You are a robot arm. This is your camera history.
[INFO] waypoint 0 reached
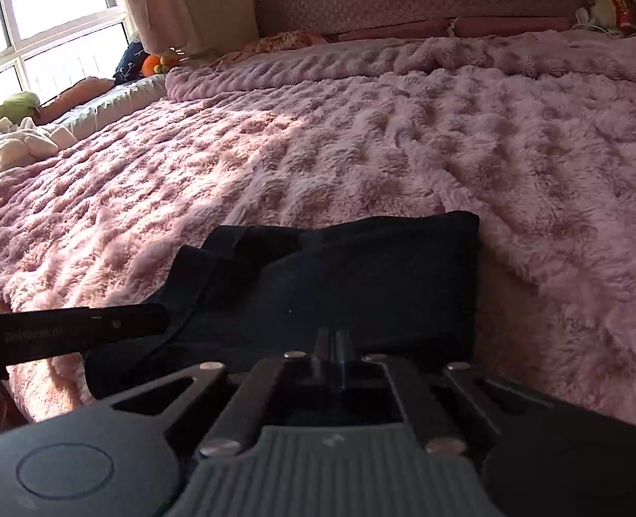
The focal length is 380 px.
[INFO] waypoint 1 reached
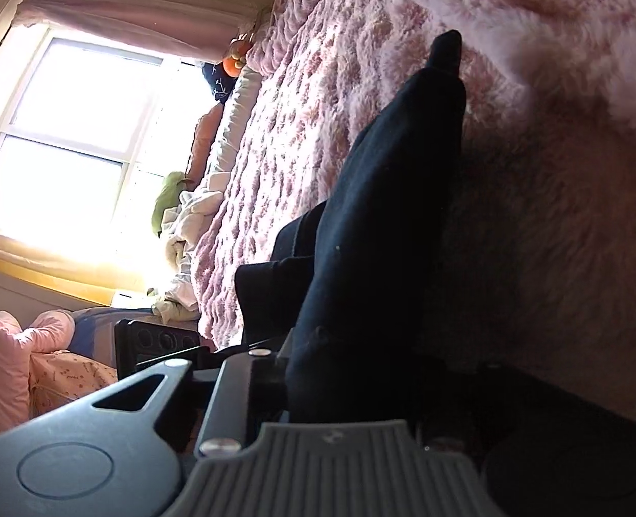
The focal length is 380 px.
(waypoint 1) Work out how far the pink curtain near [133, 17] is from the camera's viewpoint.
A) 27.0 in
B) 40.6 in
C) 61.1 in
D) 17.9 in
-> C
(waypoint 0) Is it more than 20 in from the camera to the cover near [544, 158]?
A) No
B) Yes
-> A
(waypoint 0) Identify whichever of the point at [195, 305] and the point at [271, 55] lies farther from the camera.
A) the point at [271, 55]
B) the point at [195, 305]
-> A
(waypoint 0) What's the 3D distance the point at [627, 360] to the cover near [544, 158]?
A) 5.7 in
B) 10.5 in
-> B
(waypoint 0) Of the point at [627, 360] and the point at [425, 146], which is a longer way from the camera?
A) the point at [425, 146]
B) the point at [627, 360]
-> A
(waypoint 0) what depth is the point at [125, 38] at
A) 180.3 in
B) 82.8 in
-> B
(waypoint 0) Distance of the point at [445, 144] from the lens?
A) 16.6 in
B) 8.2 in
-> A
